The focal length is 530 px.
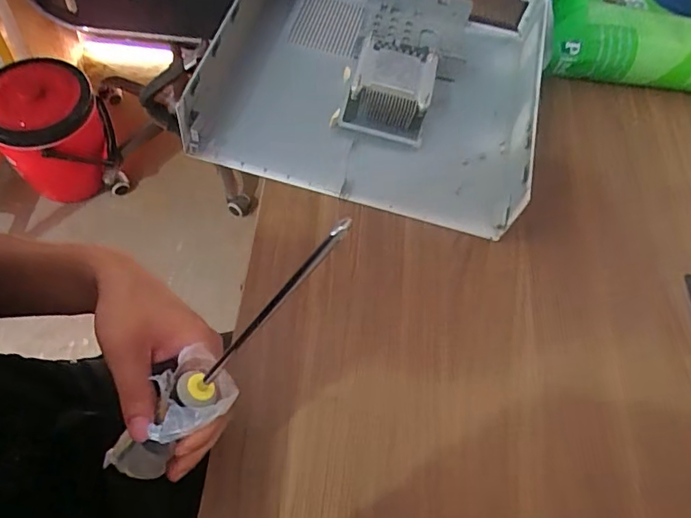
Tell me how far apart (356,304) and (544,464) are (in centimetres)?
19.3

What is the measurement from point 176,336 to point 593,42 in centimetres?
58.8

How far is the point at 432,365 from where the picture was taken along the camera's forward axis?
0.458 metres

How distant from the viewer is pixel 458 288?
0.496 metres

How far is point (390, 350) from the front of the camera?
0.461 metres

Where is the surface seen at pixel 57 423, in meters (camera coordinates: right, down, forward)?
(-0.240, 0.138, 0.420)

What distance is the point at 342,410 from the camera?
426mm

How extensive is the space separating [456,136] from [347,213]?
0.161 meters

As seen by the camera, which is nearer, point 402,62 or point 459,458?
point 459,458

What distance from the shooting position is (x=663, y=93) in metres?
0.679

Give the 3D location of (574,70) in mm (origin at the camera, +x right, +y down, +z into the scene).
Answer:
(269, -223, 646)

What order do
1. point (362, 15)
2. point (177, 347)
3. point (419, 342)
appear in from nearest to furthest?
point (177, 347), point (419, 342), point (362, 15)

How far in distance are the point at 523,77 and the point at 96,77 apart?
108.7cm

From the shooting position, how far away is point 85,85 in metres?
1.031

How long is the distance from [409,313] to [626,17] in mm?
476

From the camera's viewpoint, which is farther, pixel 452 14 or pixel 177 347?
pixel 452 14

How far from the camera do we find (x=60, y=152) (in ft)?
3.375

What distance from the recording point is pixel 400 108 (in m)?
0.554

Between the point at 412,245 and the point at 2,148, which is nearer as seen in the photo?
the point at 412,245

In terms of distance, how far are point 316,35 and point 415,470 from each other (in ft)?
1.894

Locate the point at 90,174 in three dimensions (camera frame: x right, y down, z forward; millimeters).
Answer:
(-548, -182, 1090)

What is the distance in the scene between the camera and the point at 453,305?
1.601 ft

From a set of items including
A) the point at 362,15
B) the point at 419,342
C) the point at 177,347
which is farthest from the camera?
the point at 362,15
